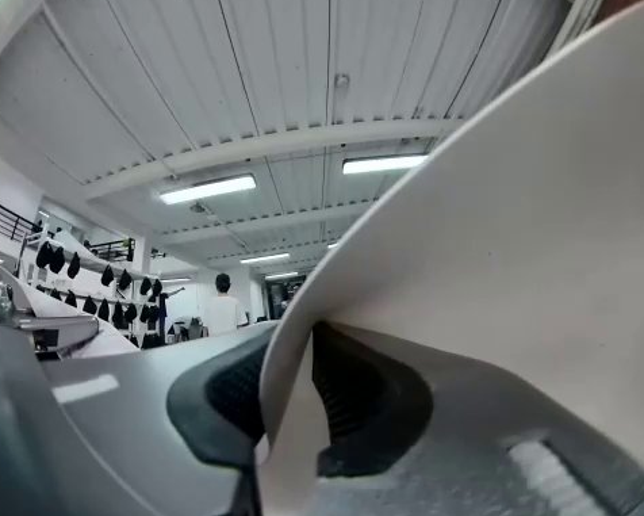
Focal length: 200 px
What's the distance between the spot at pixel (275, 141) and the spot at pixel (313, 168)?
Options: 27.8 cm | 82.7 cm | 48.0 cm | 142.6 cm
82.7 cm
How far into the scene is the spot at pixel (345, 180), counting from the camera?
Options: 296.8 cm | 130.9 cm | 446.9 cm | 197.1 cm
296.8 cm
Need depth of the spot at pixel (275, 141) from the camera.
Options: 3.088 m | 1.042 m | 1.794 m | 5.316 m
1.794 m
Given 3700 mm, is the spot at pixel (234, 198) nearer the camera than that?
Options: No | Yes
Yes
